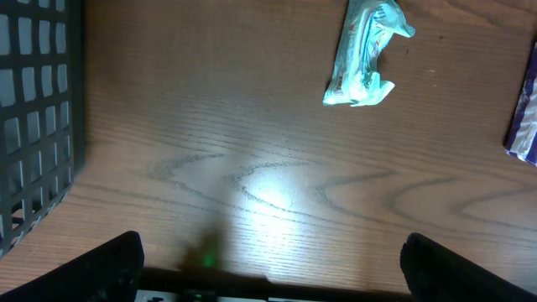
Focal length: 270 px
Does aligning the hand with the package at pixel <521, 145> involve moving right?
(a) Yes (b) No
(a)
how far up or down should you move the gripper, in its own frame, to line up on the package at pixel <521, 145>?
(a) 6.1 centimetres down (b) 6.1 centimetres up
(a)
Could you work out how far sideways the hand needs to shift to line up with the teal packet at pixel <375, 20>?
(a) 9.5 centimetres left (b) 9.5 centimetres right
(b)
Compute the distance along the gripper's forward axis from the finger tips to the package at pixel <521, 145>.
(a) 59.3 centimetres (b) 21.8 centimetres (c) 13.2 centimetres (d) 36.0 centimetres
(b)
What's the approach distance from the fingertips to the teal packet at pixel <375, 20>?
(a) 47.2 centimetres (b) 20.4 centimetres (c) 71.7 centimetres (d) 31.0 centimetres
(b)
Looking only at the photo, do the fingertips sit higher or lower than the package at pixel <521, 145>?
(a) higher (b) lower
(b)
